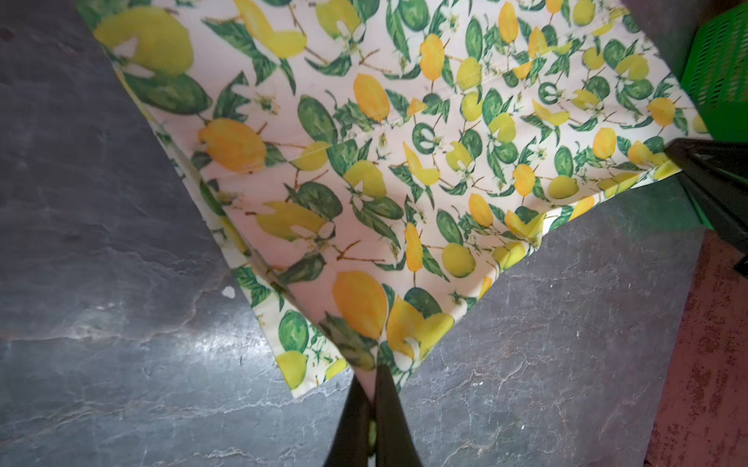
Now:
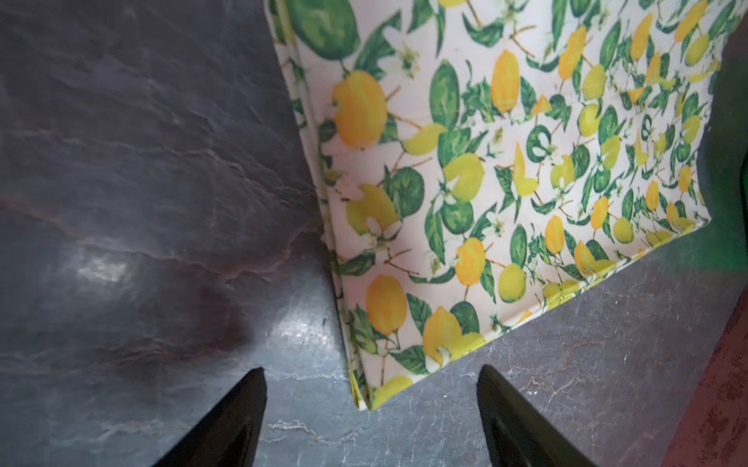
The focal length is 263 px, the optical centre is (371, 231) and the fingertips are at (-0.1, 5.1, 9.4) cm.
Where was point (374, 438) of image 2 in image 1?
[314, 451]
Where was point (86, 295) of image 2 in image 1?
[17, 379]
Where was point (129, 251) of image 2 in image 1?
[51, 338]
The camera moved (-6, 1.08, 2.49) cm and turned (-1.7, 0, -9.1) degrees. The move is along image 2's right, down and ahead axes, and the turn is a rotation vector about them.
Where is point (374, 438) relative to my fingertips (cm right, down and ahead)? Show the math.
In image 1: (314, 451)
Lens distortion: small
With the camera's turn undone = (314, 451) rotated by (1.7, 0, 9.1) degrees = (283, 427)
Disparity in x = 283 - 374 = -91 px
Pixels from centre = 283 - 371 = -88 px
Depth = (focal length * move right - pixels from centre * move ahead) / disparity = (263 * (-6) - (-88) * 2.49) / (-91) = (-1578 - (-219.12)) / (-91) = -1358.88 / (-91) = 14.9 cm
Right of the camera ~ 0.2 cm
Down from the camera ~ 11.0 cm
From the fingertips = (right, down, depth) - fingertips = (0.2, 11.0, 14.9) - (-0.1, 5.1, 9.4) = (0.3, 5.9, 5.5) cm
Between the fingers? no
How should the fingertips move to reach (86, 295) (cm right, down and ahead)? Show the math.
In image 1: (17, 379)
Lens distortion: small
With the camera's turn undone = (17, 379) rotated by (1.7, 0, 9.1) degrees = (3, 312)
Disparity in x = 3 - 86 = -83 px
Pixels from centre = 3 - 371 = -368 px
Depth = (focal length * move right - pixels from centre * move ahead) / disparity = (263 * (-6) - (-368) * 2.49) / (-83) = (-1578 - (-916.32)) / (-83) = -661.68 / (-83) = 8.0 cm
Right of the camera = (x - centre x) * depth / focal length = (86 - 371) * 8.0 / 263 = -8.7 cm
Down from the camera = (y - centre y) * depth / focal length = (295 - 231) * 8.0 / 263 = 1.9 cm
From the fingertips = (right, down, depth) - fingertips = (-8.7, 1.9, 8.0) - (-0.1, 5.1, 9.4) = (-8.6, -3.2, -1.4) cm
Between the fingers? no
